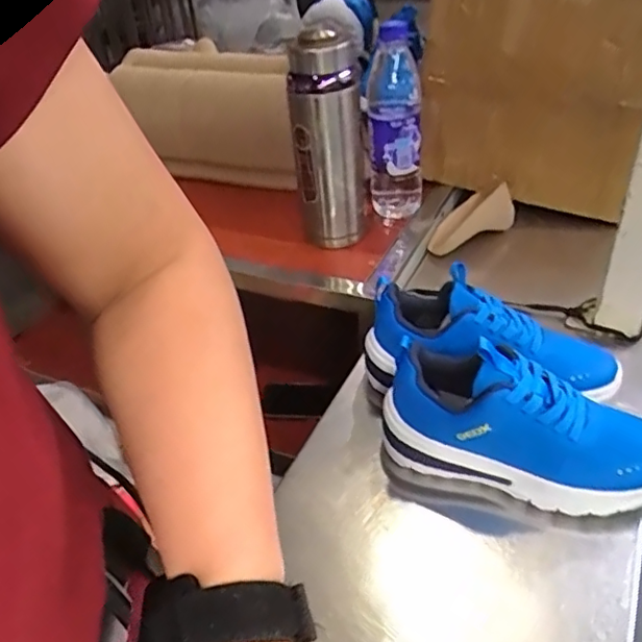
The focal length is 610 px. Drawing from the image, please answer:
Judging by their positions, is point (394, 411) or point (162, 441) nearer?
point (162, 441)

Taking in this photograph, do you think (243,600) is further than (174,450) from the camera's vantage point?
No

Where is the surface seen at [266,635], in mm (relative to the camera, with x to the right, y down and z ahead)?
(-20, 115, 222)

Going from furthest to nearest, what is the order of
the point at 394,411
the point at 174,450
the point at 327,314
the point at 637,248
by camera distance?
the point at 327,314 > the point at 637,248 > the point at 394,411 > the point at 174,450

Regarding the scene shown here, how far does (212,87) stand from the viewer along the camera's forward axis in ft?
2.82

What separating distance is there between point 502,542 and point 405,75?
49.3cm

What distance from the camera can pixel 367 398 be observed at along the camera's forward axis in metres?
0.58

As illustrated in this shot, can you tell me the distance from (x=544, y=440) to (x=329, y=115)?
0.41 meters

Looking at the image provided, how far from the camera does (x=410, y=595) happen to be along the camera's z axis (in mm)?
425

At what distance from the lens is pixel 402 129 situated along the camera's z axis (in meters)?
0.71

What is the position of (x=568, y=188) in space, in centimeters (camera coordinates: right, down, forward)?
(28.5, -15.3, 69.7)

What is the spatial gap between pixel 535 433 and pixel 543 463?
24mm

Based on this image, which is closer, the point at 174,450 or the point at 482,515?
the point at 174,450

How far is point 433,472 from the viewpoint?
486 mm

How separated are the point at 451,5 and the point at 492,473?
1.830 ft

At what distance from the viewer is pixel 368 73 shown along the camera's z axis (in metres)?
0.71

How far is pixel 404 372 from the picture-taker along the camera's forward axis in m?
0.48

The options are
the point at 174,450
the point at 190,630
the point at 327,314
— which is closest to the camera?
the point at 190,630

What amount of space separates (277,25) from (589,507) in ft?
6.78

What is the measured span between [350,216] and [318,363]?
18.7cm

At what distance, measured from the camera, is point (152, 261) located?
28.6 centimetres

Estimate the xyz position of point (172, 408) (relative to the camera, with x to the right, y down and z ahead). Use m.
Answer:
(-0.063, 0.037, 0.256)

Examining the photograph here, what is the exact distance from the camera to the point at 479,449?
0.46m
